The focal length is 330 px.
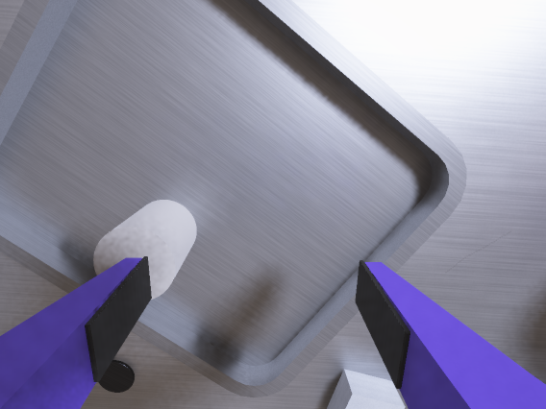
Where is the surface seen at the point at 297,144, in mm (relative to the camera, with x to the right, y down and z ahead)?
(11, -28, 155)

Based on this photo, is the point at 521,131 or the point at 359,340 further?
the point at 359,340

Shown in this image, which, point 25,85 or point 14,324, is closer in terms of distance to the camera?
point 25,85

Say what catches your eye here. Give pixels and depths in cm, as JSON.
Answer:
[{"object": "cylinder", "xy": [151, 238], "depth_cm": 12.0}, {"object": "coin", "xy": [117, 377], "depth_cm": 18.6}, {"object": "tray", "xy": [213, 144], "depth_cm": 15.4}]

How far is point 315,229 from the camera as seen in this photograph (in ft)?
0.544

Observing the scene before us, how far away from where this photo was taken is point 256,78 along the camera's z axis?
0.484ft

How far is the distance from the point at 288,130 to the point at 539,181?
0.126m

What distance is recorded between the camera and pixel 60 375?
0.062m

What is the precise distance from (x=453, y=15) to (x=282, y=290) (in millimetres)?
149

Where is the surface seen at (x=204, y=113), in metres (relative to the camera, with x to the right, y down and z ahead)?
(-0.031, -0.041, 0.150)

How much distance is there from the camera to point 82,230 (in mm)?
162

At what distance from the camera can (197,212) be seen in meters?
0.162

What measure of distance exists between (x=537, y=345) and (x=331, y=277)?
0.128m

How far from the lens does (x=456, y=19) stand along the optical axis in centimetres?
14.8

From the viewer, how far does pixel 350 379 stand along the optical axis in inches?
7.22

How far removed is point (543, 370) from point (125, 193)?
25.4cm

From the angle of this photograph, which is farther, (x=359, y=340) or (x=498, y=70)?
(x=359, y=340)

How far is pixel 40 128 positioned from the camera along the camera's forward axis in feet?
0.491
